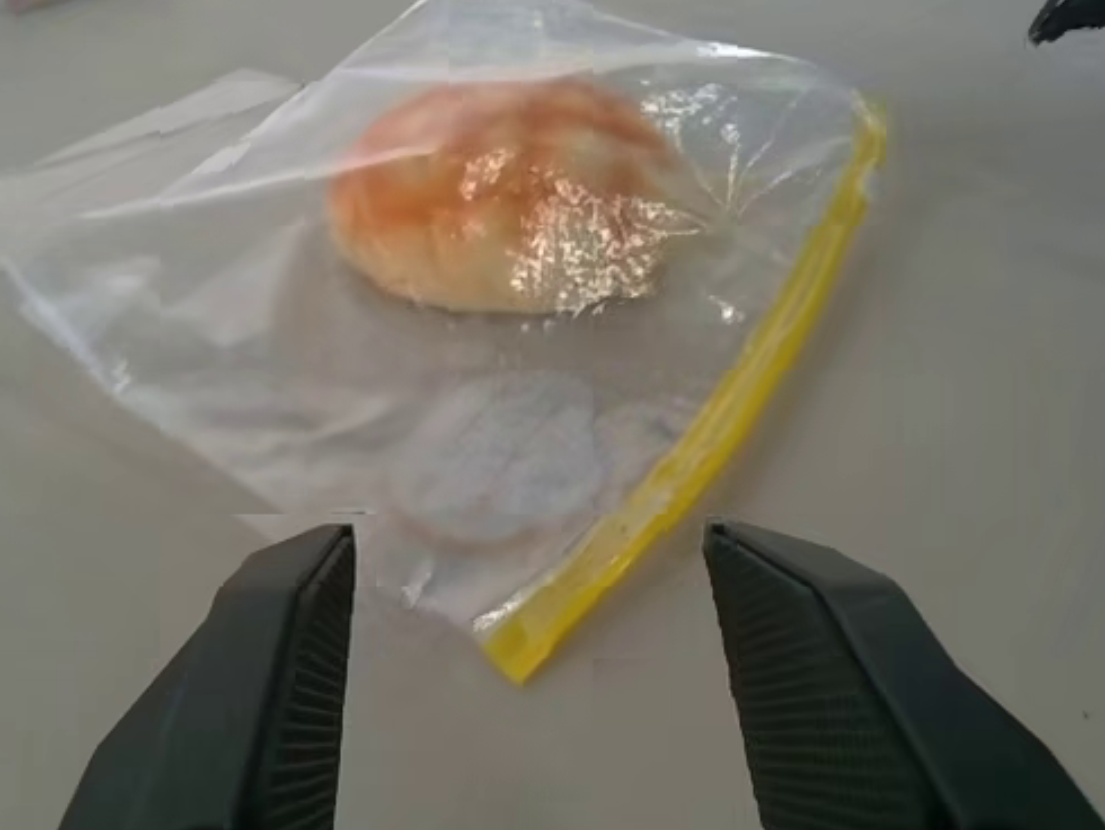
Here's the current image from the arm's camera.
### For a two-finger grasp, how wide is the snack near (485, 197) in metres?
0.095

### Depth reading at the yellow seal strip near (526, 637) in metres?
0.160

